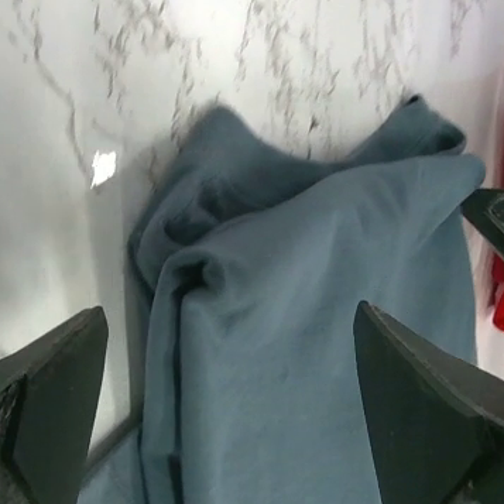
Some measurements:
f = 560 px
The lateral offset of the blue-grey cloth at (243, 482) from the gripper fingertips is 0.6 cm right.
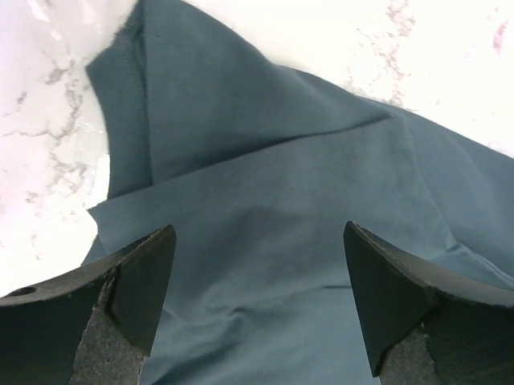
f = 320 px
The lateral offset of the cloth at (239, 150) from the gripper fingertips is 1.1 cm left.
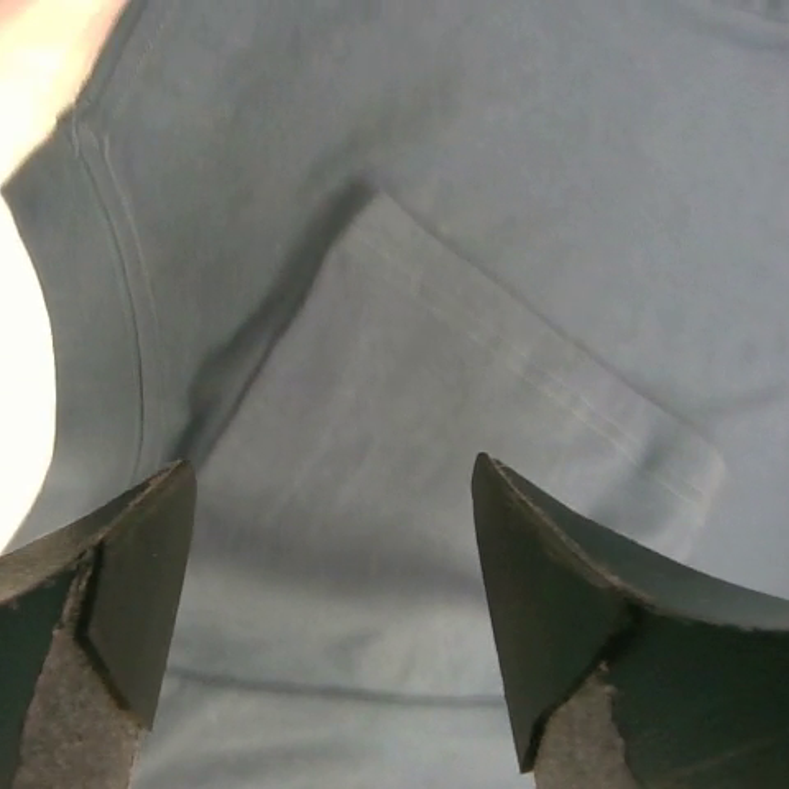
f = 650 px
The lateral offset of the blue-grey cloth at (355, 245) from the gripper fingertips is 0.8 cm right.
